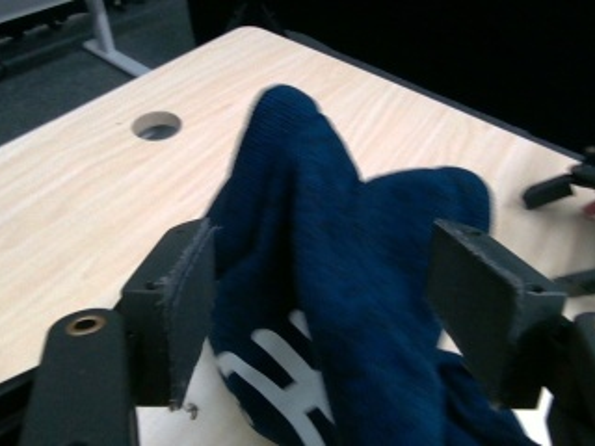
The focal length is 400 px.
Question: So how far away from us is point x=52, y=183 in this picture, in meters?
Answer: approx. 0.346 m

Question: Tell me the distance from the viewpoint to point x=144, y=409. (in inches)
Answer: approx. 9.4 in

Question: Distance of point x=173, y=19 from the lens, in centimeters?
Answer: approx. 199.2 cm

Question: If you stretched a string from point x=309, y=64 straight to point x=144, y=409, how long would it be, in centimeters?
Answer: approx. 43.6 cm

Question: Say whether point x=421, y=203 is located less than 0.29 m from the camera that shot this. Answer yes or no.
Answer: yes

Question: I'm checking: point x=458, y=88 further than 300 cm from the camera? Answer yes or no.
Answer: no

